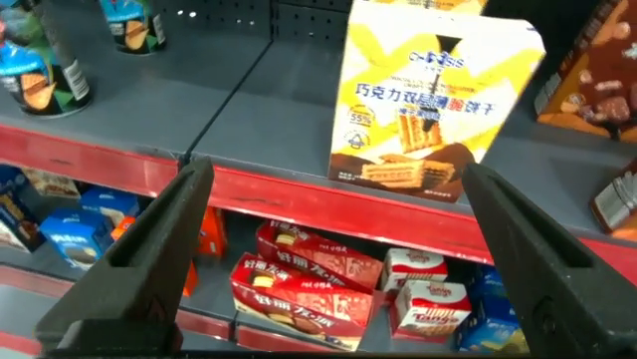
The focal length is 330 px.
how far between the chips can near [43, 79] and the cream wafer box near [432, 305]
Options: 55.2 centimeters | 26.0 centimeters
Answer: 55.2 centimeters
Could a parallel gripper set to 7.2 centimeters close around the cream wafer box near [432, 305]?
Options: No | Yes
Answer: No
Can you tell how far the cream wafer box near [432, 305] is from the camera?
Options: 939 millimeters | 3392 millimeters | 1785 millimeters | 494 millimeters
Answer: 494 millimeters
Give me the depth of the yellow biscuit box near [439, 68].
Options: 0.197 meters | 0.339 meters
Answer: 0.197 meters
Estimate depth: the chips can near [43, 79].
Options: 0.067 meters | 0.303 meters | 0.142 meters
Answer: 0.303 meters
